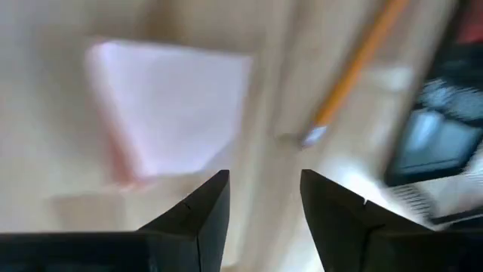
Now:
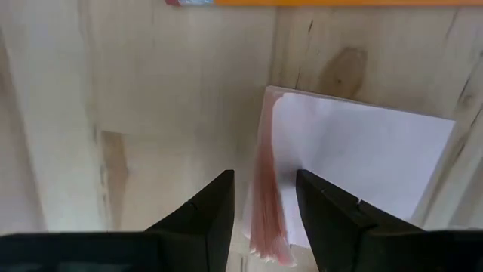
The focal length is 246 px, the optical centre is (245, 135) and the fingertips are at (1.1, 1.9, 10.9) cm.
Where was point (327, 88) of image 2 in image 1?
[145, 29]
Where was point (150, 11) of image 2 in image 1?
out of view
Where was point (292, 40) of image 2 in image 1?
out of view
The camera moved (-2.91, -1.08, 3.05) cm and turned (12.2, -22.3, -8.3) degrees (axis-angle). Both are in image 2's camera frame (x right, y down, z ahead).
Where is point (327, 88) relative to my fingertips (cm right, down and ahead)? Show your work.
Match in image 1: (145, 29)
Lens distortion: small
Corrected for the turn = (145, 29) rotated by (-12.2, 22.3, 8.3) degrees = (259, 87)
Shift in x = 259 - 327 = -68 px
Pixels from centre = 259 - 245 = 14 px
Depth = (focal length * move right - pixels from centre * move ahead) / shift = (246 * (-2.91) - 14 * 3.05) / (-68) = (-715.86 - 42.7) / (-68) = -758.56 / (-68) = 11.2 cm
Right of the camera = (x - centre x) * depth / focal length = (327 - 245) * 11.2 / 246 = 3.7 cm
Down from the camera = (y - centre y) * depth / focal length = (88 - 135) * 11.2 / 246 = -2.1 cm
Offset = (right, down, depth) - fingertips = (3.7, -2.1, 11.2) - (1.1, 1.9, 10.9) = (2.6, -4.0, 0.3) cm
Between the fingers? no
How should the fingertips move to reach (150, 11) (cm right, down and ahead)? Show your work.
Match in image 1: out of view, so can't triangulate
Depth ≈ 10.2 cm
Right of the camera = (x - centre x) * depth / focal length = (150 - 245) * 10.2 / 246 = -3.9 cm
Down from the camera = (y - centre y) * depth / focal length = (11 - 135) * 10.2 / 246 = -5.1 cm
Offset = (right, down, depth) - fingertips = (-3.9, -5.1, 10.2) - (1.1, 1.9, 10.9) = (-5.0, -7.0, -0.7) cm
Between the fingers? no
